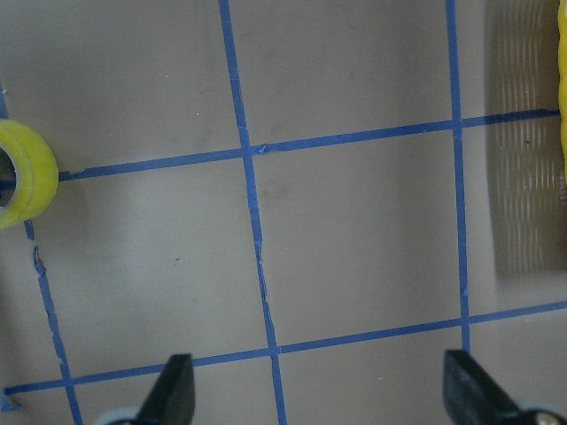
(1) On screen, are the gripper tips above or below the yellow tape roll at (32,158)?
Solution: Below.
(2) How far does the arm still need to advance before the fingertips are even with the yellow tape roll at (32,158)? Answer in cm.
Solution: 24.6 centimeters.
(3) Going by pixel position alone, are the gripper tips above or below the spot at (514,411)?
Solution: Above.
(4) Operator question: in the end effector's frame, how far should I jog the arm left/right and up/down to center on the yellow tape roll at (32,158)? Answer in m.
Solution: Left by 0.257 meters, then up by 0.083 meters.
